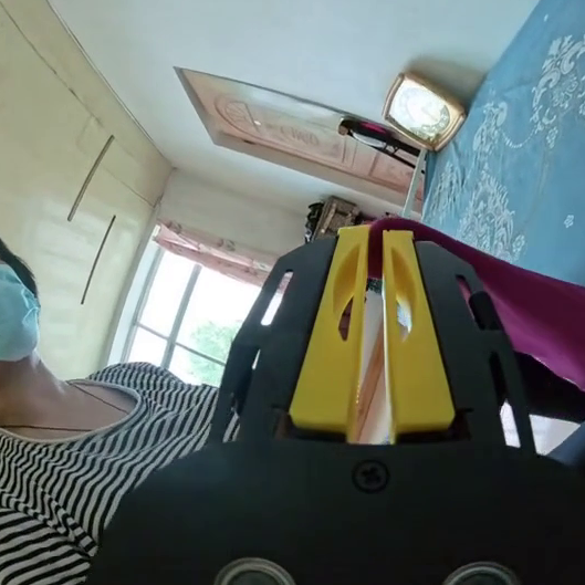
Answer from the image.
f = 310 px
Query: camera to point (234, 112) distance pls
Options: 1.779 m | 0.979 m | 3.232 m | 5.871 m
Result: 3.232 m
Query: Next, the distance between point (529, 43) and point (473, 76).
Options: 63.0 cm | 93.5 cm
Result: 63.0 cm
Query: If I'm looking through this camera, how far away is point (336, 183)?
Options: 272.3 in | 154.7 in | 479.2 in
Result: 154.7 in
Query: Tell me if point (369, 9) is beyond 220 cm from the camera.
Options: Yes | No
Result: No
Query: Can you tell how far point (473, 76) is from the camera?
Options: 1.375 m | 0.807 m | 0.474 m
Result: 1.375 m
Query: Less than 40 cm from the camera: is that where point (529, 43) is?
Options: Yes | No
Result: No
